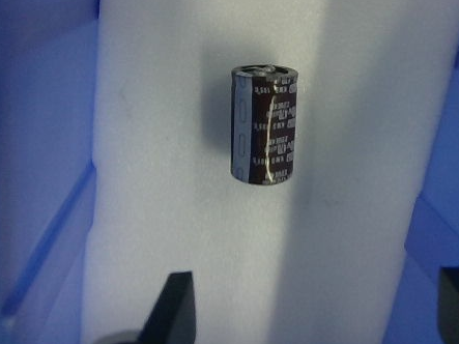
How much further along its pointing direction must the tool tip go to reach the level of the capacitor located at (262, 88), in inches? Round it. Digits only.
2
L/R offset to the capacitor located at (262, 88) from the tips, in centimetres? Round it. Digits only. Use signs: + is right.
-2
